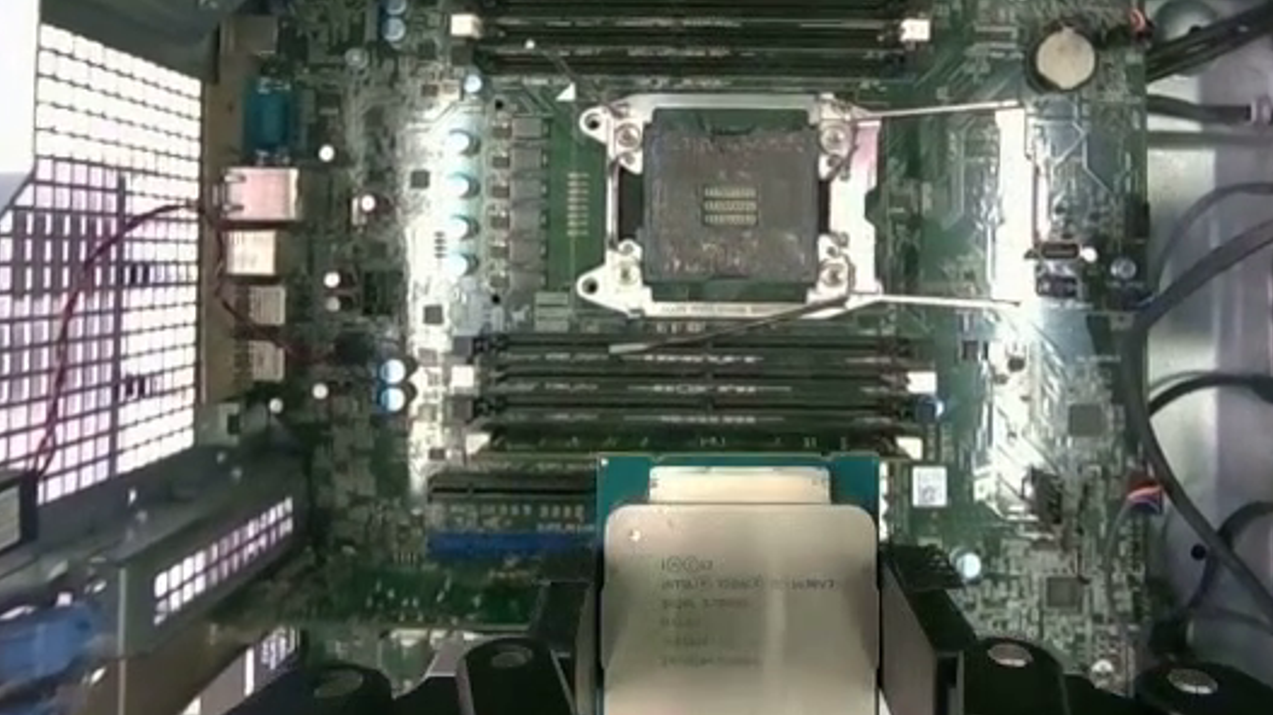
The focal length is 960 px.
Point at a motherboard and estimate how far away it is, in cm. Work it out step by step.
Position in the image: (576, 204)
Opposite edges: (244, 308), (1090, 314)
Span in the image = √((1090 − 244)² + (314 − 308)²) = 846 px
Physical span ≈ 28.4 cm
Distance = focal length × physical span ÷ span in the image = 960 × 28.4 ÷ 846 = 32.2 cm
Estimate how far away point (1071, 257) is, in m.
0.31
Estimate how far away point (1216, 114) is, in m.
0.34
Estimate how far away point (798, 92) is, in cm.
32.8
